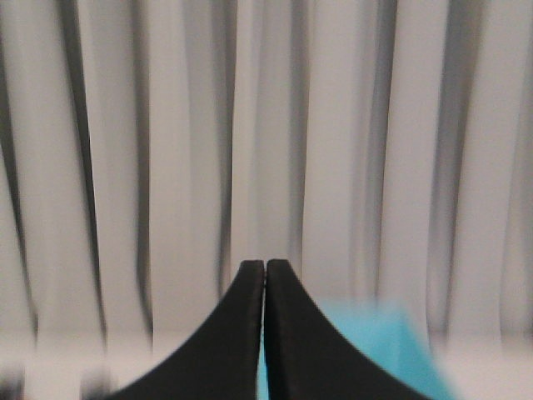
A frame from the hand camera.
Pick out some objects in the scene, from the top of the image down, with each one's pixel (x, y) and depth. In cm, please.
1. white curtain: [383, 149], 64.2 cm
2. light blue bin: [385, 335], 55.9 cm

